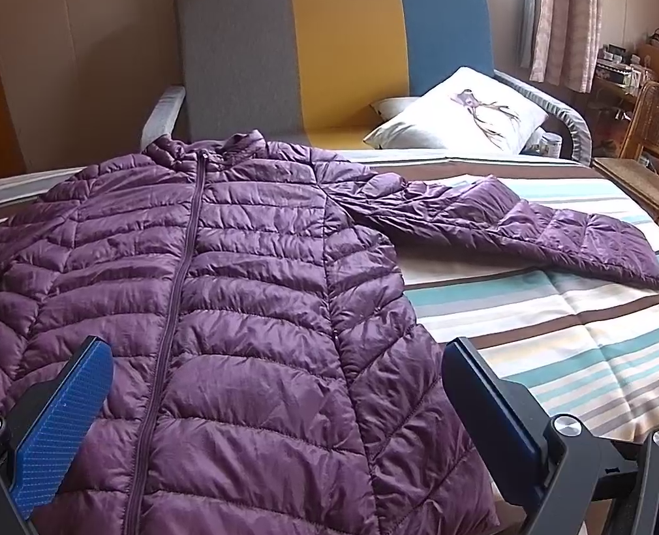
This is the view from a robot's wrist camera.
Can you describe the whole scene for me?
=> A purple quilted jacket is laid out, zipped up, on a surface covered with a striped cloth, with two blue-padded gripper fingers in front of it. Behind it is a seat with a grey, yellow and blue back and a white cushion with a printed design. A checked curtain and some cluttered items are visible at the right.
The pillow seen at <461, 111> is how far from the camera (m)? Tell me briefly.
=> The pillow seen at <461, 111> lies at roughly 0.956 m from the camera.
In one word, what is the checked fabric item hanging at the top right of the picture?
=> Curtain
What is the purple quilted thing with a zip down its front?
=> A puffer jacket
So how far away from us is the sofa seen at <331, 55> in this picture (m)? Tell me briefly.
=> The z-distance from the camera to the sofa seen at <331, 55> is 1.181 m.
